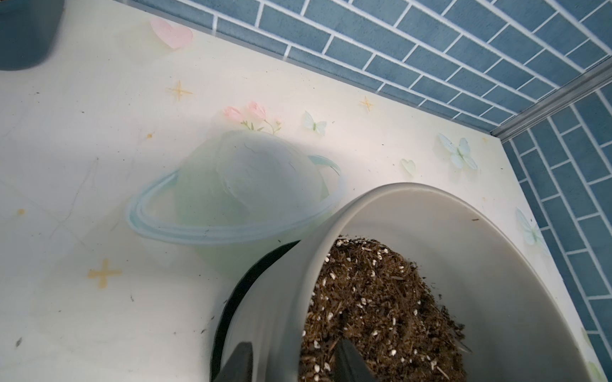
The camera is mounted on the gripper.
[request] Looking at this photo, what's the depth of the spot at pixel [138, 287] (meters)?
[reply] 0.202m
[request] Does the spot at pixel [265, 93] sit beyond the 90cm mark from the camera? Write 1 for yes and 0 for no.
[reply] 0
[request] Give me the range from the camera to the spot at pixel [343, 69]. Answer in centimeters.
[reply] 48.1cm
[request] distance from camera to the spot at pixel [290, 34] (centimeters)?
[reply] 41.7cm
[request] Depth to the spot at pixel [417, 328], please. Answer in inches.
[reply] 6.9in
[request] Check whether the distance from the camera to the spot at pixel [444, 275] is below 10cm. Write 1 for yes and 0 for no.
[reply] 0
